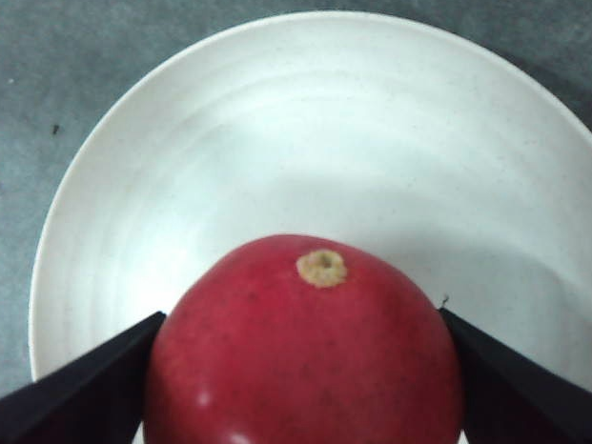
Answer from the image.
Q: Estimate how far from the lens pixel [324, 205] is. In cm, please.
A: 15.3
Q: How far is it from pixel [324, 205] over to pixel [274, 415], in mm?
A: 89
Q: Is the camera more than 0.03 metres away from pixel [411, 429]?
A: Yes.
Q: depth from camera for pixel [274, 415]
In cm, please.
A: 7.4
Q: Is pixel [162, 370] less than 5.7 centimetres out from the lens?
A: No.
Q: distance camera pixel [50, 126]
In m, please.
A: 0.197
